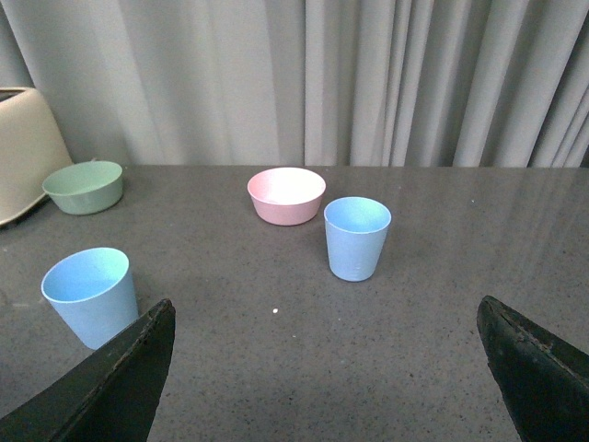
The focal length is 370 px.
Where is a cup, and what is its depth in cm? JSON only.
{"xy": [356, 220], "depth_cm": 46.2}
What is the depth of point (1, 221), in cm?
54.1
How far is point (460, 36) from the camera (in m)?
0.595
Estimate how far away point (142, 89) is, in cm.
65.0
